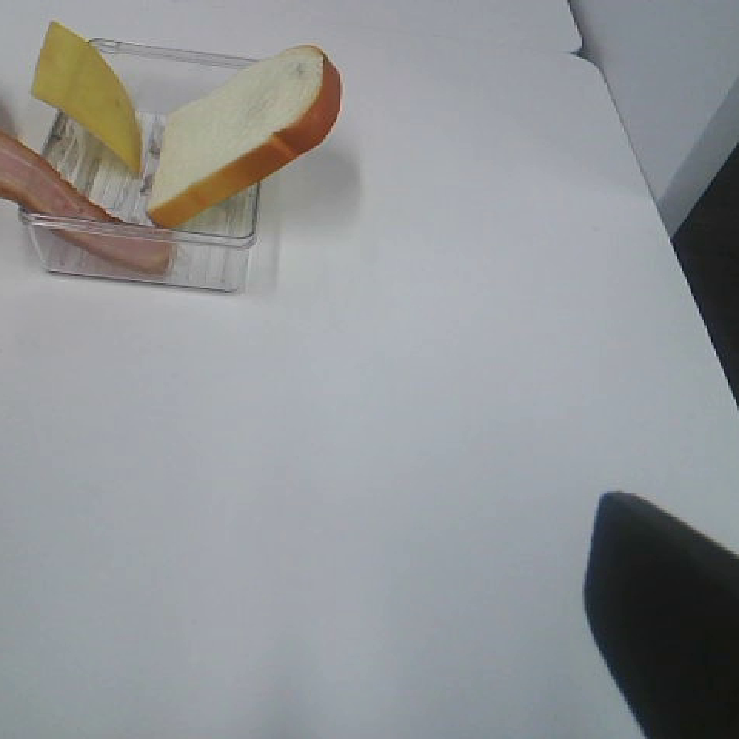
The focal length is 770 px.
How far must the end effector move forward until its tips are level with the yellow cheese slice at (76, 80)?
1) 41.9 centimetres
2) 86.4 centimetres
1
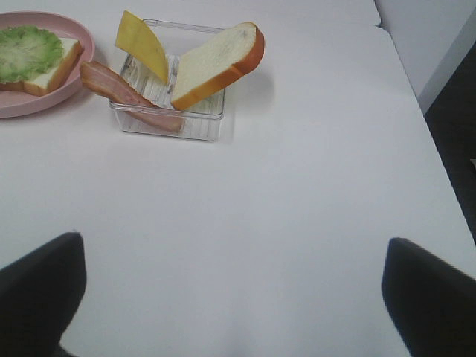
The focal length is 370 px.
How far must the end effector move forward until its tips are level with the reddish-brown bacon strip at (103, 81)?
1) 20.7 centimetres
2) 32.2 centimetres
2
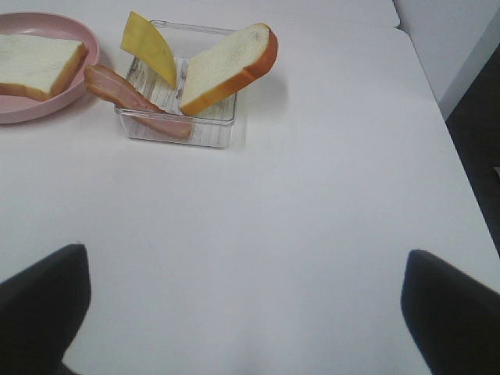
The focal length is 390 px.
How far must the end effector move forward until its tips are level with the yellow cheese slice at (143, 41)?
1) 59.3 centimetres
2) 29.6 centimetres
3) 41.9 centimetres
3
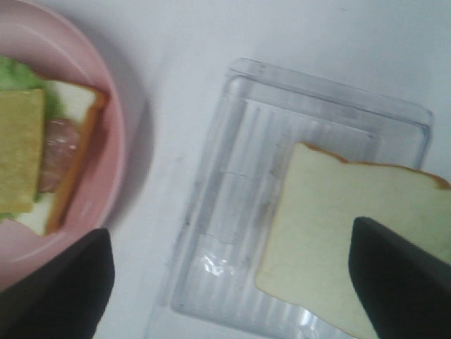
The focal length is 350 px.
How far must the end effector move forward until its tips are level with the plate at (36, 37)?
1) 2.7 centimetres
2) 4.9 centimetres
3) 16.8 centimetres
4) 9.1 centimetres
3
